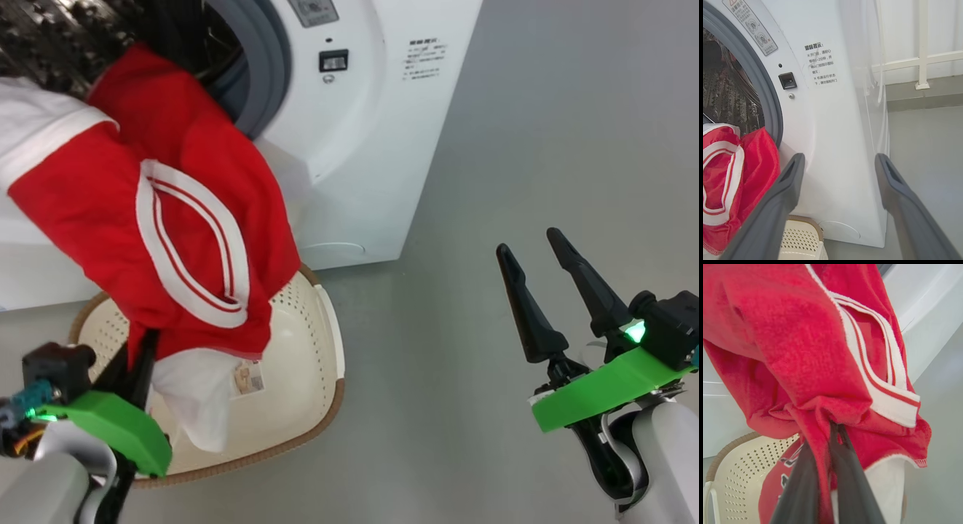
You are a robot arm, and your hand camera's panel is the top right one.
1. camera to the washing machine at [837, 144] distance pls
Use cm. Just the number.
25.5
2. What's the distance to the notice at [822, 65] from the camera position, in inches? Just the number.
7.7
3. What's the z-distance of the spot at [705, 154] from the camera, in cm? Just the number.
26.3
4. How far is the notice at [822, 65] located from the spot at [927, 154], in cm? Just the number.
61.3
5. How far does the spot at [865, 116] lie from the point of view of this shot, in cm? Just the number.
24.1
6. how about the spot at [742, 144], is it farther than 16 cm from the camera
yes
